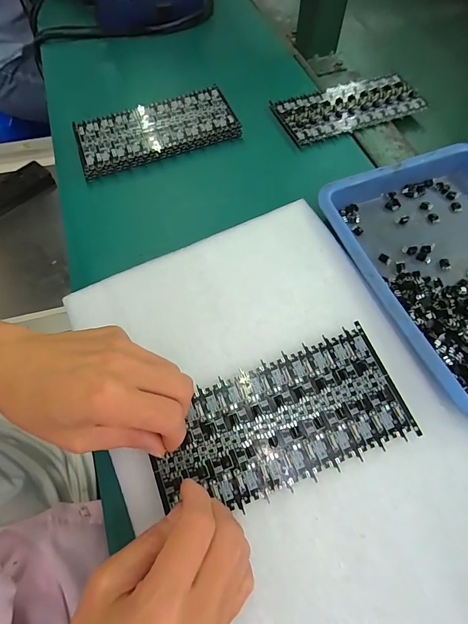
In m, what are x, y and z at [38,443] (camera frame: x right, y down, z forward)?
(-0.195, 0.132, 0.362)

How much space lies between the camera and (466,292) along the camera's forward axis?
27.9cm

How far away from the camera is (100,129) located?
38.5 centimetres

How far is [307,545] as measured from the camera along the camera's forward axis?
0.207 m

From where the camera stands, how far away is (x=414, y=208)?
331mm

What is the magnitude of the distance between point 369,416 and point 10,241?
590 millimetres

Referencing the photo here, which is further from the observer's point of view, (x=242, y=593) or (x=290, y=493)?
(x=290, y=493)

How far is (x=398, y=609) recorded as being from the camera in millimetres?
193

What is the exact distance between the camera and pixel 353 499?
0.708 feet

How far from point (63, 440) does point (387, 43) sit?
63.6 cm

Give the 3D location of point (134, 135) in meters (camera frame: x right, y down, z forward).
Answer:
(-0.104, -0.185, 0.380)

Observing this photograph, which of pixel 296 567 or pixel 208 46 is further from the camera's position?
pixel 208 46

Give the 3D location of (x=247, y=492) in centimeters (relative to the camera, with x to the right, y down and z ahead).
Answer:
(0.8, 10.9, 21.9)

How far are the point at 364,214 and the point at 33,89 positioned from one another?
87.1cm

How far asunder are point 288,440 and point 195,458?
0.060 m

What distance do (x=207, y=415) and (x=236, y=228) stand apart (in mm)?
158

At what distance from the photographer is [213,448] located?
9.02 inches

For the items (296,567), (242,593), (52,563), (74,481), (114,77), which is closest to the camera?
(242,593)

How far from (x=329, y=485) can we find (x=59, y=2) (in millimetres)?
727

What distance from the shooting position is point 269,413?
0.237 metres

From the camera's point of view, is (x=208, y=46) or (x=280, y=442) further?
(x=208, y=46)

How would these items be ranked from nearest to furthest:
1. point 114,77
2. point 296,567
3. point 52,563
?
1. point 296,567
2. point 52,563
3. point 114,77

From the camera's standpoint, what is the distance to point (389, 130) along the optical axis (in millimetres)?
389
